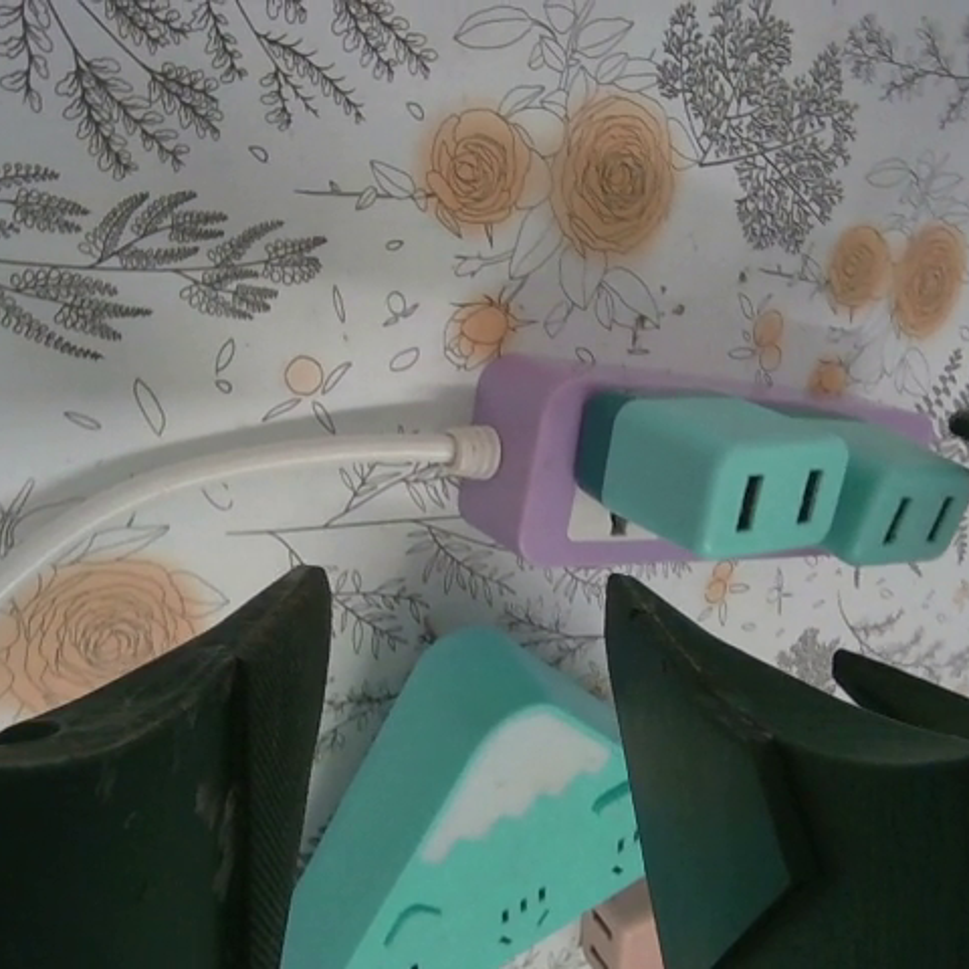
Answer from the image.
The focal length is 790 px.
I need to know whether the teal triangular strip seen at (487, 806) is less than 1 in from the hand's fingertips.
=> No
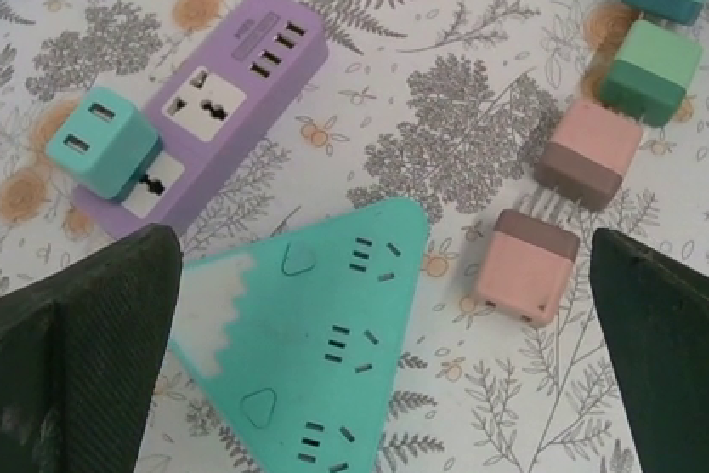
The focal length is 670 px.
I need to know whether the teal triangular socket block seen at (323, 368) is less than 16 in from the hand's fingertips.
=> Yes
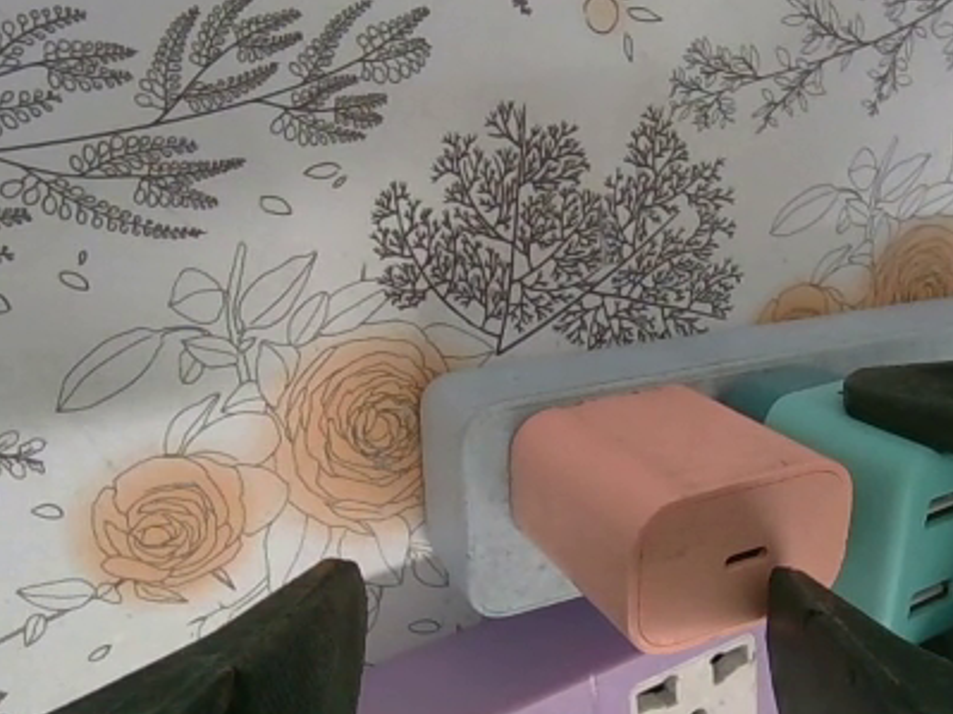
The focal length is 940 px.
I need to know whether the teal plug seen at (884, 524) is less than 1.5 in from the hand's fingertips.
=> No
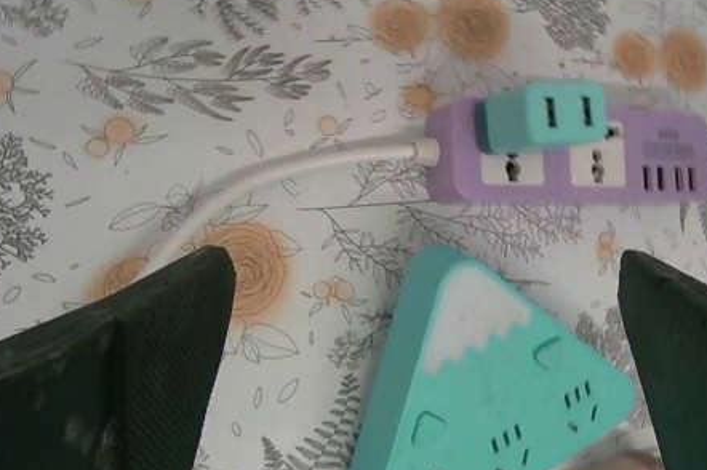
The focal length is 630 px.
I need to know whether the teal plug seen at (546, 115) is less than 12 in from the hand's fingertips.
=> Yes
